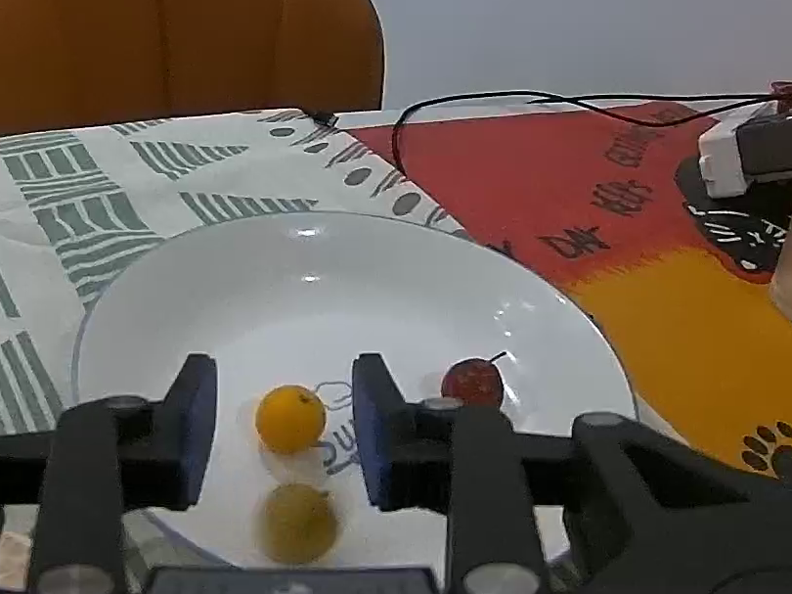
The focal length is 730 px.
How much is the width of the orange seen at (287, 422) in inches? 1.0in
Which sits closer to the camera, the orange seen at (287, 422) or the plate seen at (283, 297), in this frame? the orange
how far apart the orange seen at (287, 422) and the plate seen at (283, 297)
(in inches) 3.3in
